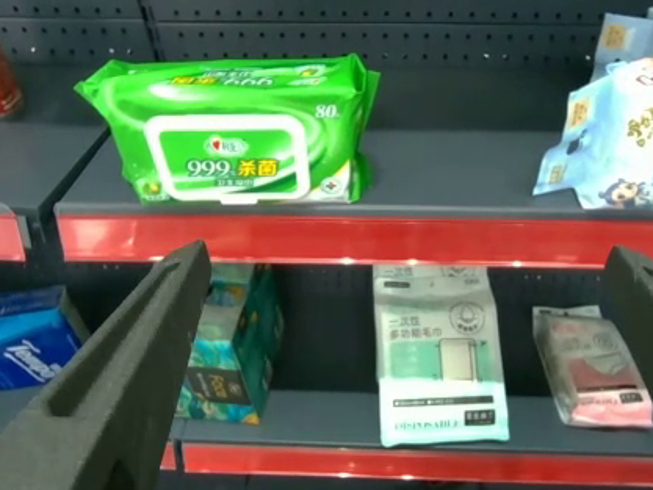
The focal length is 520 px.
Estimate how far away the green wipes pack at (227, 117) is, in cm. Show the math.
True size ≈ 10.6 cm
Opposite edges: (227, 60), (229, 203)
Size in the image = sqrt((229 - 227)^2 + (203 - 60)^2) = 143 px
Distance from the camera = focal length * true size / size in the image = 520 * 10.6 / 143 = 38.5 cm
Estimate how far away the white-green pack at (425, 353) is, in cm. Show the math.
True size ≈ 16.7 cm
Opposite edges: (378, 356), (500, 350)
Size in the image = sqrt((500 - 378)^2 + (356 - 350)^2) = 122 px
Distance from the camera = focal length * true size / size in the image = 520 * 16.7 / 122 = 71.2 cm
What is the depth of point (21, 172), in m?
0.45
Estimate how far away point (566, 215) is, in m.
0.42
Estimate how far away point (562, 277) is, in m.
0.83
